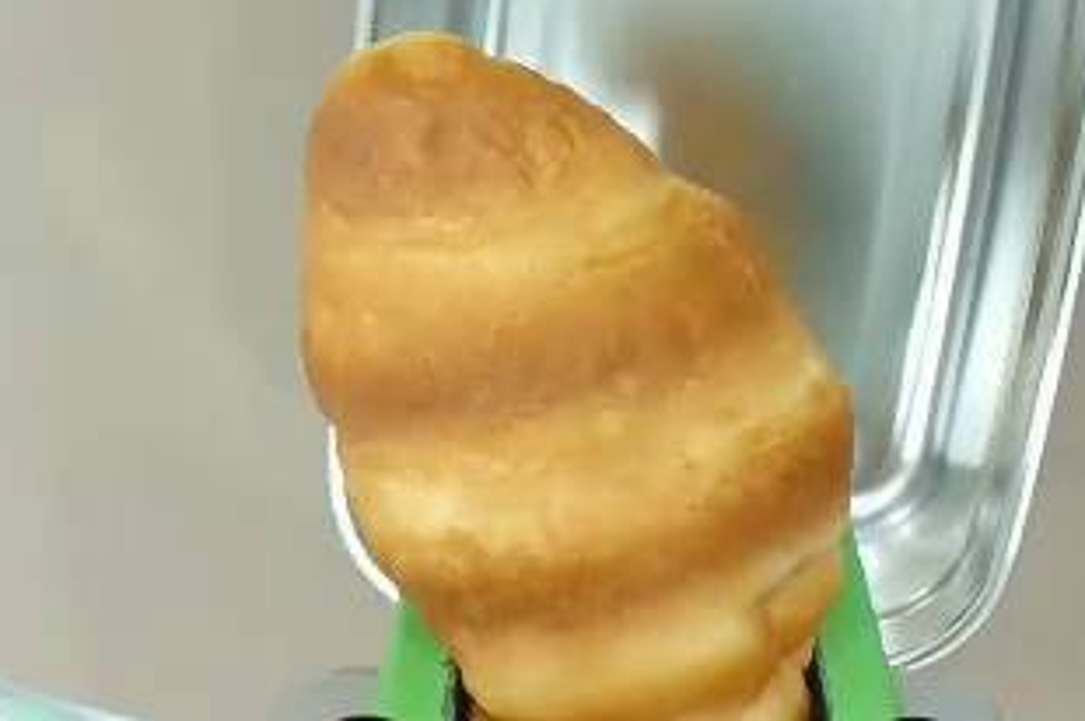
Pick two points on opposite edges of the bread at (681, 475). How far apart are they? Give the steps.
Physical size ≈ 4.6 cm
Edge pixels: (391, 580), (848, 415)
Size in the image = √((848 − 391)² + (580 − 415)²) = 486 px
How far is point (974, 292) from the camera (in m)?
0.26
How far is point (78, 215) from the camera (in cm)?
28.2
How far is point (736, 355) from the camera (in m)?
0.11
